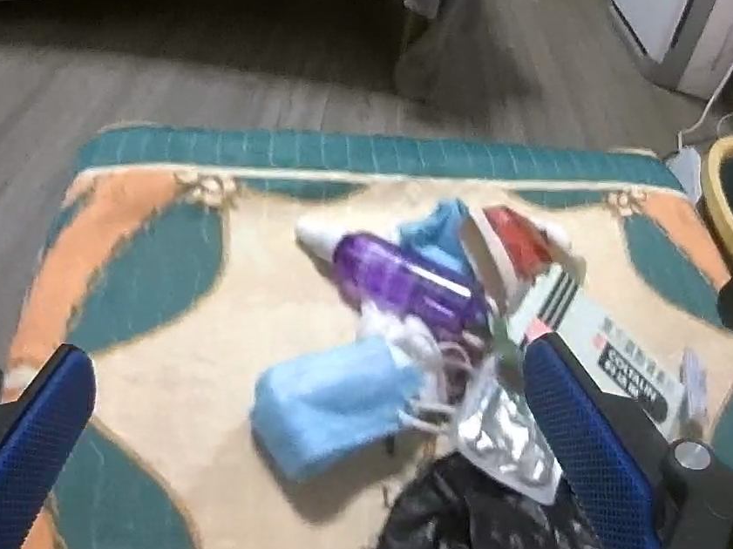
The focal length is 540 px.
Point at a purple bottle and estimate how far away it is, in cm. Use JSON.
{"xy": [376, 272], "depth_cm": 30.4}
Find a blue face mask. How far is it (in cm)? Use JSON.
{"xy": [322, 405], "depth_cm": 23.5}
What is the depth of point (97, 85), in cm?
84.3
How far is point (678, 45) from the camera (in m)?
0.964
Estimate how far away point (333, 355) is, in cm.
25.3
